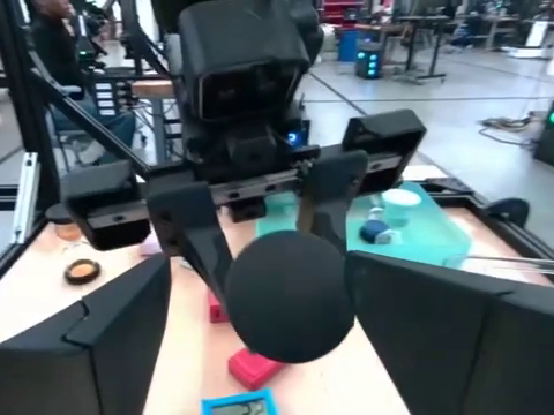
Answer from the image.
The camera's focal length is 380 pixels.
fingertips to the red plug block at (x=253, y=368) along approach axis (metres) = 0.18
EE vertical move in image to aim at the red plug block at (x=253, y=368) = down
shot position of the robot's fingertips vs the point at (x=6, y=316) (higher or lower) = higher
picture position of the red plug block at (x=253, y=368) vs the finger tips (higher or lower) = lower
